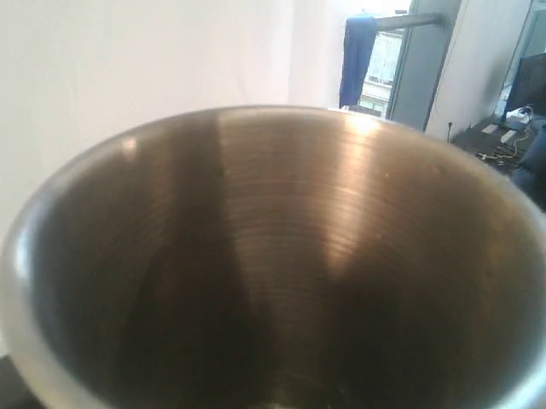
Prompt: How far back from the lens is pixel (x=417, y=100)? Measure in m.
Response: 2.09 m

Prompt: How far from the camera would you say pixel (x=367, y=63) is? Measure in m.
Response: 1.51 m

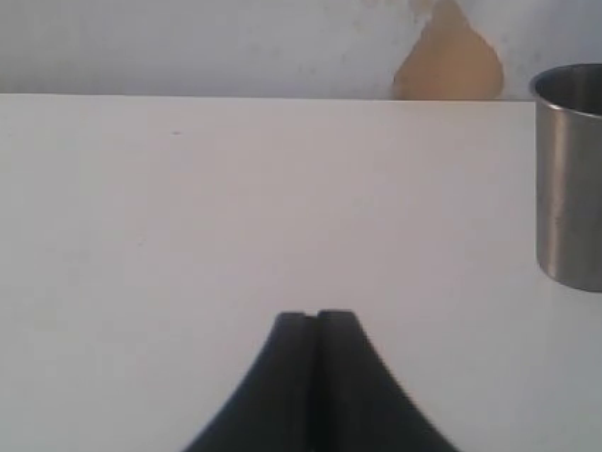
Prompt: How far back from the lens is pixel (x=58, y=48)? Measure in m.
Response: 0.74 m

Prompt: How far from the camera would you say pixel (x=428, y=94) is? Measure in m.
Response: 0.72 m

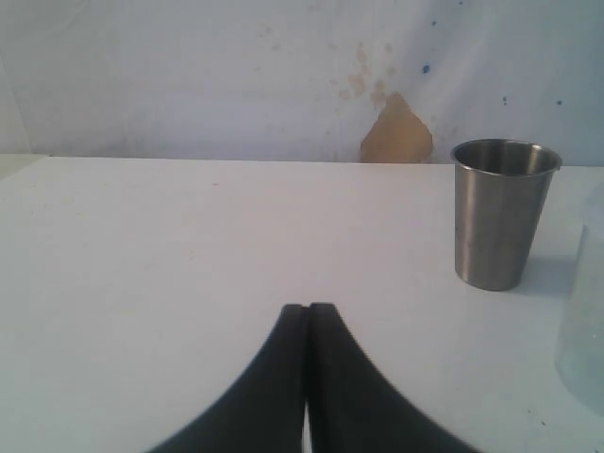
Prompt: How far back from the lens is pixel (x=306, y=234)? Measure in m.
Response: 0.52 m

Prompt: How far from the camera would you say pixel (x=530, y=350) is? Measure in m.
Response: 0.37 m

